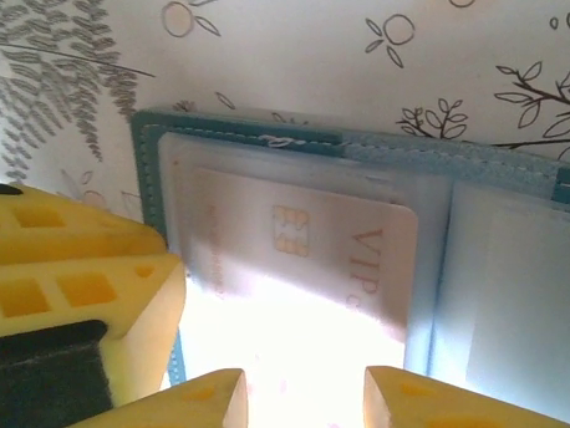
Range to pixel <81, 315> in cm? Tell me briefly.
8.7cm, roughly.
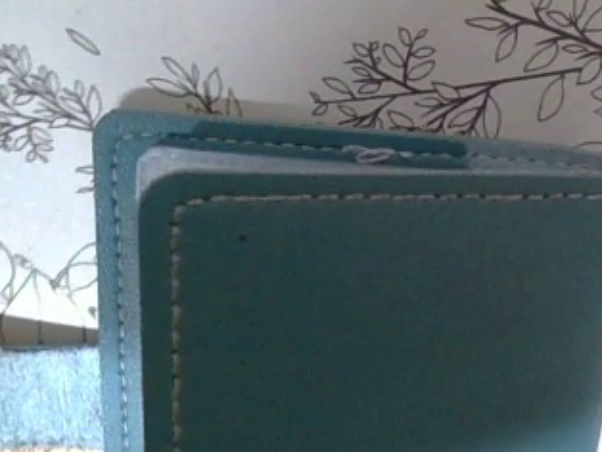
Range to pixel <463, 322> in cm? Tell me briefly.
9.1cm, roughly.
